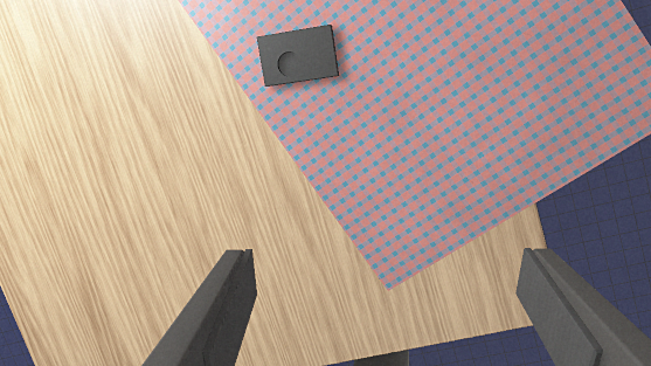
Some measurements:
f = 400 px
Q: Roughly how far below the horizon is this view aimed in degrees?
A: approx. 72°
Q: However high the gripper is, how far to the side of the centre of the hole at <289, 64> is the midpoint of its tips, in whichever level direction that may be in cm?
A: approx. 12.9 cm
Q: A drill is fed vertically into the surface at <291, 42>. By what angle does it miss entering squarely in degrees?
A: approx. 0°
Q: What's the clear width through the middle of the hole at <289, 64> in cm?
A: approx. 2.3 cm
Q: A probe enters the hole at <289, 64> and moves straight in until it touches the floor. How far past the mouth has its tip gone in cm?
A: approx. 0.4 cm
